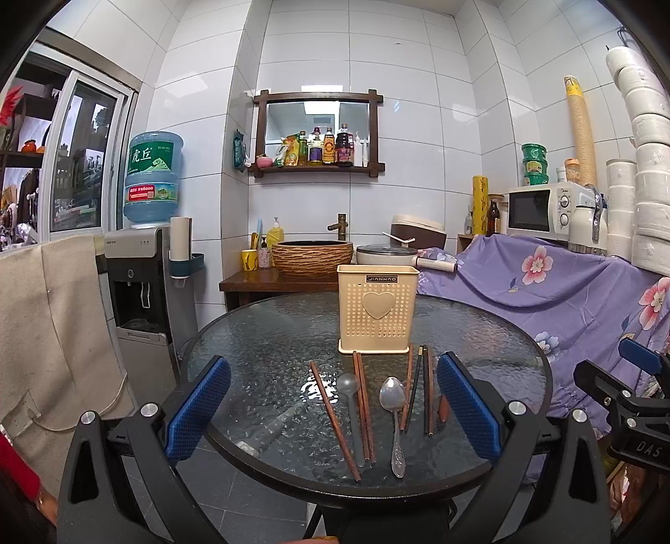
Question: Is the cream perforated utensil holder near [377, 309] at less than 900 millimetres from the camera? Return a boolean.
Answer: True

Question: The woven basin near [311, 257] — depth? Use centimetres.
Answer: 105.0 centimetres, roughly.

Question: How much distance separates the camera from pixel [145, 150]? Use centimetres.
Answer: I'd estimate 71.0 centimetres.

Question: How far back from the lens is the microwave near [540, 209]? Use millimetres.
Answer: Close to 826 millimetres.

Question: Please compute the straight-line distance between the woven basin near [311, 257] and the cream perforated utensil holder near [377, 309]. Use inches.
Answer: The distance is about 25.6 inches.

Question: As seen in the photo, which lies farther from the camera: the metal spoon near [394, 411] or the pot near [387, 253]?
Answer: The pot.

